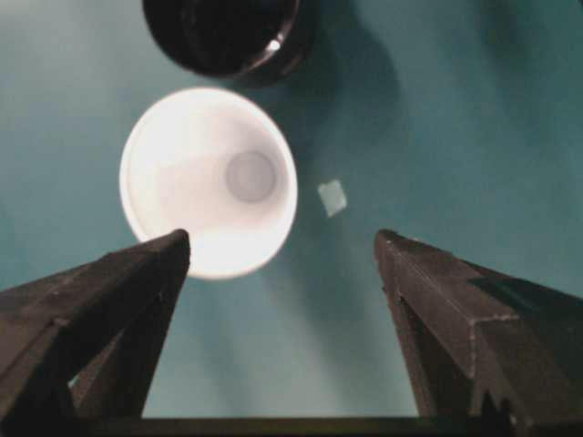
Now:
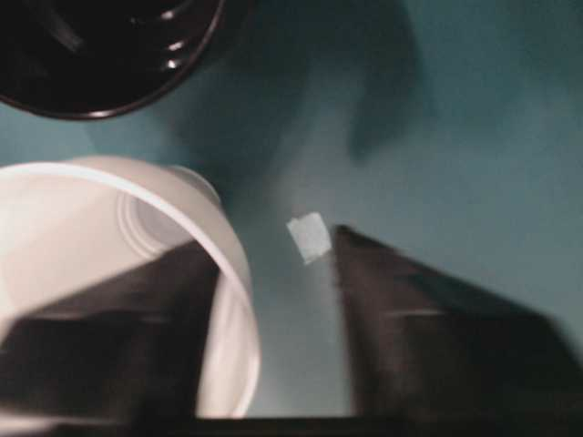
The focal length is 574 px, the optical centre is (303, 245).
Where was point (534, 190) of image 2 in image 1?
[474, 167]
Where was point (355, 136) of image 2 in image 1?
[361, 131]
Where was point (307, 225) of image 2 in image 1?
[331, 188]
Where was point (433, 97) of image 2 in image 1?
[407, 108]
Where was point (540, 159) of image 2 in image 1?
[476, 146]
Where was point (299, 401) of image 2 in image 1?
[321, 323]
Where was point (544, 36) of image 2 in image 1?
[471, 72]
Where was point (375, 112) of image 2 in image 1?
[373, 116]
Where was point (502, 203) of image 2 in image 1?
[454, 175]
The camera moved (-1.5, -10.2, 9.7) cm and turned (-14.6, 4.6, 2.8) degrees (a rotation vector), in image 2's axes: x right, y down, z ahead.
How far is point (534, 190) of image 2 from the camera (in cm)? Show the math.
Match in image 1: (474, 167)
Lens distortion: small
Without the rotation = (474, 167) rotated by (14.6, -4.6, -2.8) degrees = (427, 5)
Disparity in y = 5 − 190 = -185 px
Pixels from centre = 5 − 245 = -240 px
Depth = (focal length × move down − pixels from centre × move ahead) ÷ disparity = (574 × (-10.2) − (-240) × 9.7) ÷ (-185) = (-5854.8 − (-2328)) ÷ (-185) = -3526.8 ÷ (-185) = 19.1 cm
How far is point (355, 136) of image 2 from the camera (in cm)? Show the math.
Match in image 1: (361, 131)
Lens distortion: small
Without the rotation = (361, 131) rotated by (14.6, -4.6, -2.8) degrees = (308, -34)
Disparity in y = -34 − 136 = -170 px
Pixels from centre = -34 − 245 = -279 px
Depth = (focal length × move down − pixels from centre × move ahead) ÷ disparity = (574 × (-10.2) − (-279) × 9.7) ÷ (-170) = (-5854.8 − (-2706.3)) ÷ (-170) = -3148.5 ÷ (-170) = 18.5 cm
